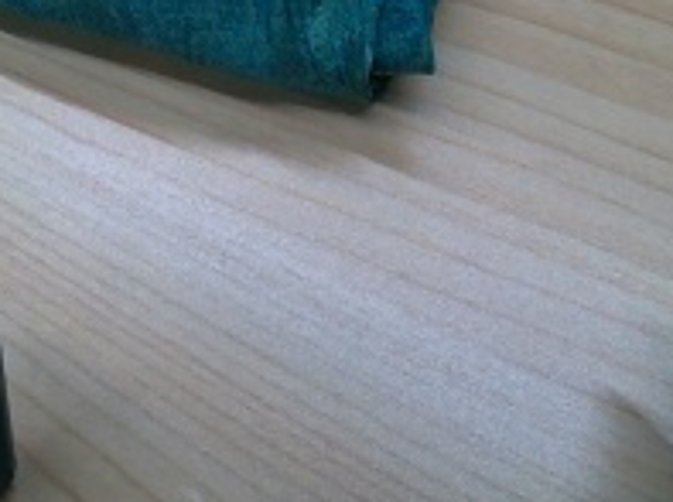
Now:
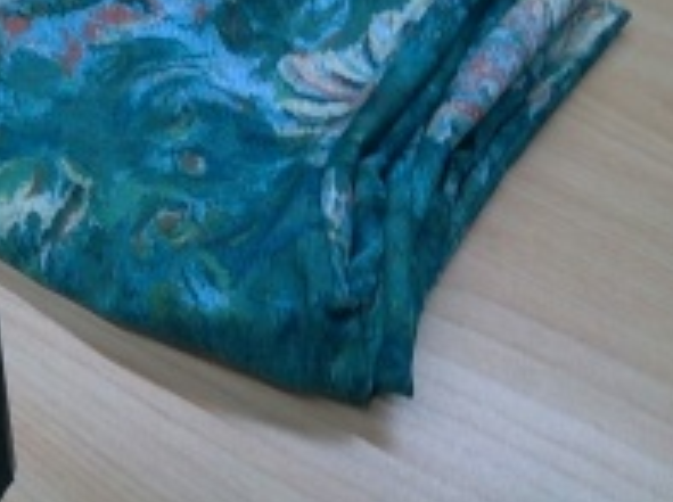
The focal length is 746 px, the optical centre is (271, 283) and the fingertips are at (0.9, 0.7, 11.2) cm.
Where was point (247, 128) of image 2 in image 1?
out of view
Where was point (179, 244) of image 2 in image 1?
out of view
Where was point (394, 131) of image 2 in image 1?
out of view
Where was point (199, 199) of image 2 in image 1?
out of view
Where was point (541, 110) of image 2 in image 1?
out of view
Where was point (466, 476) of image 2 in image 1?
[521, 197]
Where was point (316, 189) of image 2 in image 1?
out of view
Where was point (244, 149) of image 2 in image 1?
out of view
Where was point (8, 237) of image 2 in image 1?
out of view
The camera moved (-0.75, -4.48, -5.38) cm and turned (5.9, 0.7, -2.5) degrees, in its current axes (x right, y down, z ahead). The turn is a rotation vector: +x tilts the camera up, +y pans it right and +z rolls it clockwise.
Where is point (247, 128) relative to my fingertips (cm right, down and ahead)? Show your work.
Match in image 1: out of view, so can't triangulate
Estimated depth ≈ 21.5 cm
Right of the camera = (x - centre x) × depth / focal length = (247 - 271) × 21.5 / 746 = -0.7 cm
Down from the camera = (y - centre y) × depth / focal length = (128 - 283) × 21.5 / 746 = -4.5 cm
Offset = (right, down, depth) - fingertips = (-0.7, -4.5, 21.5) - (0.9, 0.7, 11.2) = (-1.6, -5.2, 10.3) cm
Between the fingers? no
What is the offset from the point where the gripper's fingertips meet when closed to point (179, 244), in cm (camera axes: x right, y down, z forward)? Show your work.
Match in image 1: out of view, so can't triangulate
Estimated depth ≈ 18.3 cm
Right of the camera = (x - centre x) × depth / focal length = (179 - 271) × 18.3 / 746 = -2.3 cm
Down from the camera = (y - centre y) × depth / focal length = (244 - 283) × 18.3 / 746 = -1.0 cm
Offset = (right, down, depth) - fingertips = (-2.3, -1.0, 18.3) - (0.9, 0.7, 11.2) = (-3.2, -1.7, 7.1) cm
Between the fingers? no
